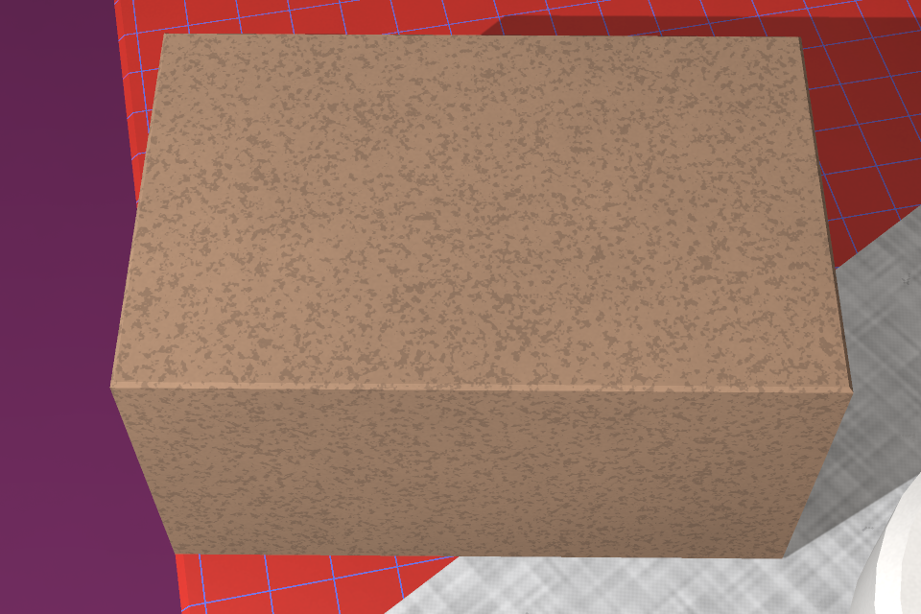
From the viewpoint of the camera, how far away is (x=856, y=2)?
0.429 m

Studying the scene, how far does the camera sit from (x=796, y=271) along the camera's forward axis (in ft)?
0.947

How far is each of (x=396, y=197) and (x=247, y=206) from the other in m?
0.029

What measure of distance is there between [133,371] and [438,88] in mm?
86

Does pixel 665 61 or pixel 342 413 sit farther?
pixel 665 61

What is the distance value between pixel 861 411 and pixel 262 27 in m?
0.191

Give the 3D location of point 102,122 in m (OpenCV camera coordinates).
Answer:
(-0.281, -0.145, 1.208)

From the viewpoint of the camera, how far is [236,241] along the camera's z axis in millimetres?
293

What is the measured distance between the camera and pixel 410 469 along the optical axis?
303 millimetres

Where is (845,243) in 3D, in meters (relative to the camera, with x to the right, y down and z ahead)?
(0.096, -0.016, 0.384)

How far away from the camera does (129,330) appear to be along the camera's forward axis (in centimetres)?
28.2

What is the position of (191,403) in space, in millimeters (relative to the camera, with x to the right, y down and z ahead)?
(-49, 18, 281)

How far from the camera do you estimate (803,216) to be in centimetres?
29.6

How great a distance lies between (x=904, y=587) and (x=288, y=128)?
0.493 ft

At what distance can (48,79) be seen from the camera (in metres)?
1.233

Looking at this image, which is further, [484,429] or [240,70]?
[240,70]

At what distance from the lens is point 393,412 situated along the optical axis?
11.14 inches

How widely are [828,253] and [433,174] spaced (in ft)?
0.253

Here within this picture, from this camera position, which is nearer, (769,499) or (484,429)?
(484,429)

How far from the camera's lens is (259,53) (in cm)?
31.8

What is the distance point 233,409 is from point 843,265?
170 mm
